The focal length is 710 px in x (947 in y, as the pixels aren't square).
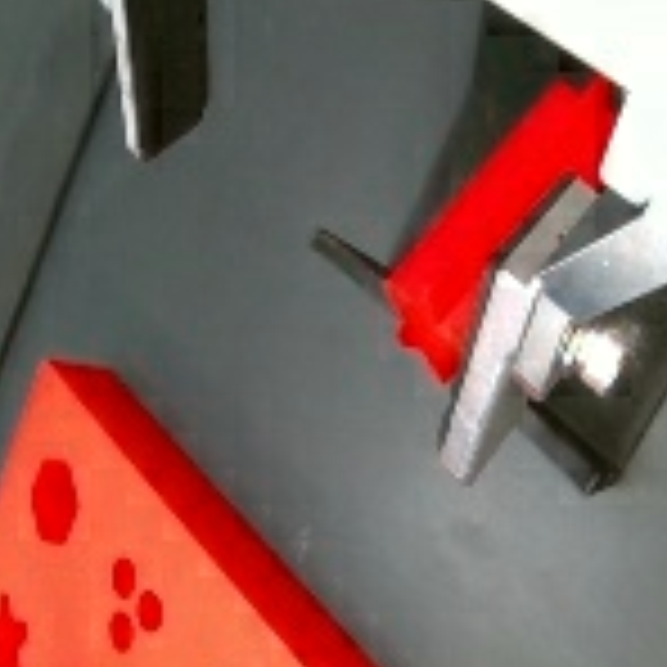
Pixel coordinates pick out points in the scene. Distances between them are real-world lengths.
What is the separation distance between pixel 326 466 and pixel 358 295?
65 millimetres

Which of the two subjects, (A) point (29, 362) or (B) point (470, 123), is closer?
(B) point (470, 123)

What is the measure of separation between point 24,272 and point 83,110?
3.45 inches

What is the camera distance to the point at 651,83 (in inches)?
2.96

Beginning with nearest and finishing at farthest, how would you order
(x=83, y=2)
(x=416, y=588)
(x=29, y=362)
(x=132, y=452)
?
1. (x=416, y=588)
2. (x=132, y=452)
3. (x=83, y=2)
4. (x=29, y=362)

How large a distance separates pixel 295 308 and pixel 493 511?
0.403 feet

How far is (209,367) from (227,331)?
0.061 feet

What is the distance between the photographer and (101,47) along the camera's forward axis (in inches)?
16.55

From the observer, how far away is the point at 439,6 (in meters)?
0.343

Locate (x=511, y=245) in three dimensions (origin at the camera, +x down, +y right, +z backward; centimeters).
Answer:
(-1.0, 2.6, -11.0)

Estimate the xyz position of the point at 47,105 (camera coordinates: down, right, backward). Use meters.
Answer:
(-0.104, -0.174, -0.420)

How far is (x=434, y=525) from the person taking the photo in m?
0.322

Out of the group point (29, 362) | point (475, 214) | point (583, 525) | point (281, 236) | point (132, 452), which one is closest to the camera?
point (475, 214)

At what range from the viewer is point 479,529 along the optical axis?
1.028 feet

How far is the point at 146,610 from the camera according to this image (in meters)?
0.333

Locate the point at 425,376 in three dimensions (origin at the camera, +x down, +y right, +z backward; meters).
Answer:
(0.015, 0.042, -0.330)

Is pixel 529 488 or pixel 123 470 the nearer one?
pixel 529 488

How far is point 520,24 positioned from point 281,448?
0.592 feet

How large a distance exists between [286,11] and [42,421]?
21.0 centimetres

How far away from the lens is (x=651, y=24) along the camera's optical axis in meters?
0.073

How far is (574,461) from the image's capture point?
9.25 inches

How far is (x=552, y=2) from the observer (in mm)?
79
